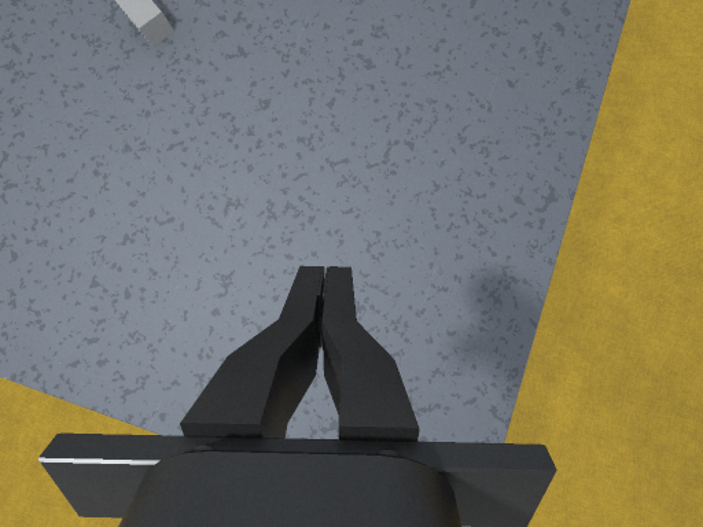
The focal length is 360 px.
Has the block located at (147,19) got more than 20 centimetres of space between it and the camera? Yes
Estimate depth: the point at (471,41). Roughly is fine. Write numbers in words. Forty-two centimetres
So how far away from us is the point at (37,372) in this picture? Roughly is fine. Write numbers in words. Thirty-eight centimetres
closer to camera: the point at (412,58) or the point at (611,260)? The point at (412,58)
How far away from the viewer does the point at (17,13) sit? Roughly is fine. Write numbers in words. Forty-two centimetres
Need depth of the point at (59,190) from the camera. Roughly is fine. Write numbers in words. Forty centimetres
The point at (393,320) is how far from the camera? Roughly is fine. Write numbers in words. Thirty-nine centimetres
